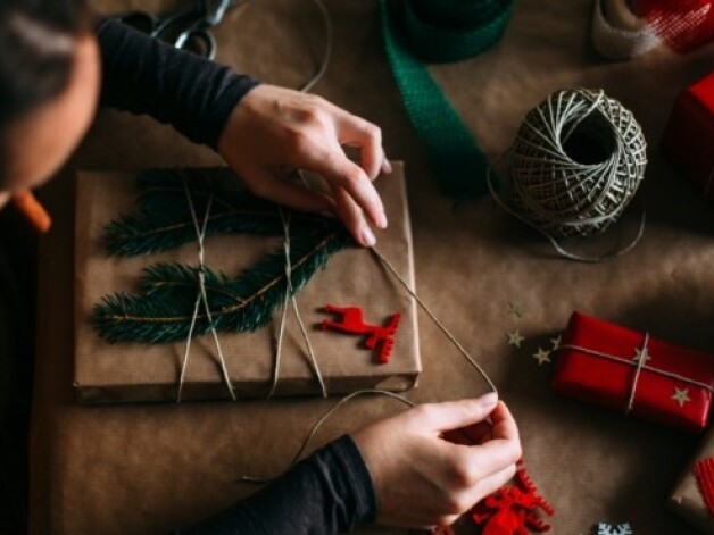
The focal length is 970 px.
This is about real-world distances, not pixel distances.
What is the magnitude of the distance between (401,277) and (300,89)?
9.7 inches

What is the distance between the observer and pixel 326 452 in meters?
0.75

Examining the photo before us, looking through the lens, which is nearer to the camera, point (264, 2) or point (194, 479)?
point (194, 479)

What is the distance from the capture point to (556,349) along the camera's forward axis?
0.84 meters

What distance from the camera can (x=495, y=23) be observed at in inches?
37.0

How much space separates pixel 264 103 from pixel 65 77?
1.26 ft

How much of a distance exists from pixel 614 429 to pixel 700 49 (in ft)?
1.33

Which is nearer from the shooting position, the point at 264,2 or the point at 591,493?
the point at 591,493

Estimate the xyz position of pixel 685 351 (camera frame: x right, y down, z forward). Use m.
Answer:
(0.28, 0.07, 0.81)

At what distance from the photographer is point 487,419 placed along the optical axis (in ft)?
2.61

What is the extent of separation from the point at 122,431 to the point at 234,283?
0.15 meters

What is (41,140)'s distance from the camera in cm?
47

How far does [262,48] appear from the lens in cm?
97

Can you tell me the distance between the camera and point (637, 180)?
817 millimetres

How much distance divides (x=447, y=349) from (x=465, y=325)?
3 cm

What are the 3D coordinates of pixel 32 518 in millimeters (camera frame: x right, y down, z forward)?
(-267, 206, 793)

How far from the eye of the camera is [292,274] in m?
0.81

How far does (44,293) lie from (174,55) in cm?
24

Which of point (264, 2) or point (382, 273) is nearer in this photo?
point (382, 273)

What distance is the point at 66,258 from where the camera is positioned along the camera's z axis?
866mm

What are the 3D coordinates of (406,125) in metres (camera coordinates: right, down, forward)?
(0.05, -0.14, 0.94)
